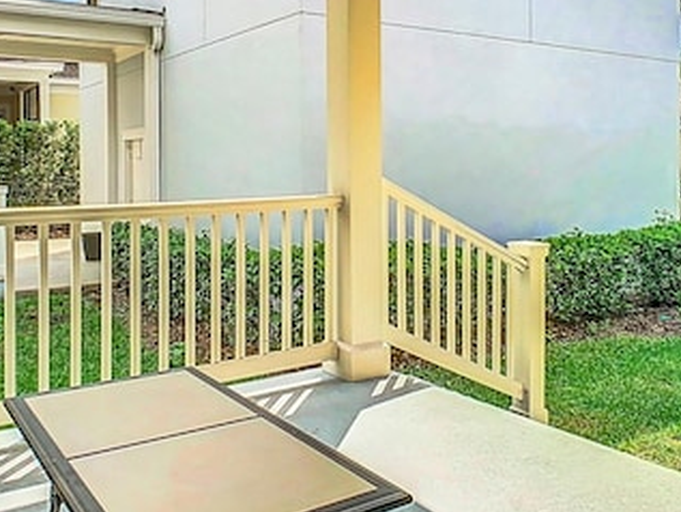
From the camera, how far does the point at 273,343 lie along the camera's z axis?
237 inches

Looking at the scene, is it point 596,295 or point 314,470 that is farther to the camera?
point 596,295

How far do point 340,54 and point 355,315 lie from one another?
4.96ft

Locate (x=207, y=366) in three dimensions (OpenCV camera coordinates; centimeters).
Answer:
(-72, 57, 365)

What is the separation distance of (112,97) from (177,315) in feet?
14.9

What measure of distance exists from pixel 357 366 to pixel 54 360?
3078mm

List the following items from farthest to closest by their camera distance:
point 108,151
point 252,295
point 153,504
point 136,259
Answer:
point 108,151 → point 252,295 → point 136,259 → point 153,504

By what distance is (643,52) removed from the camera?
9.24 meters

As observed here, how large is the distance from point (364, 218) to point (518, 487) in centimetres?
166

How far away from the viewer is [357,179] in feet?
13.0

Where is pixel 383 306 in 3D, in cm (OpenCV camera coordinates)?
(24, 29, 422)

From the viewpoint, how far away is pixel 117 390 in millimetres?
2238

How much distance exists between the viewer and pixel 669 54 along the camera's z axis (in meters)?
9.54

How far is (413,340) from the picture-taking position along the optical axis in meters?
4.46

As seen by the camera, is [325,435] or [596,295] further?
[596,295]

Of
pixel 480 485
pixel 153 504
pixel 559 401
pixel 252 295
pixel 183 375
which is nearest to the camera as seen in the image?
pixel 153 504

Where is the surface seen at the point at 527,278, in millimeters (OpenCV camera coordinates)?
(1166, 121, 4502)

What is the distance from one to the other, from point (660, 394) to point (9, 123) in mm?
13680

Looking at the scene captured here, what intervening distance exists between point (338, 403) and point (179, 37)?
19.6ft

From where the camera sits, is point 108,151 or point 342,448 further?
point 108,151

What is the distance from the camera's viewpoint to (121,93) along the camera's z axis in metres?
10.2

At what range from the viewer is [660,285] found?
27.2 ft

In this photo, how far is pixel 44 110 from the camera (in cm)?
1283
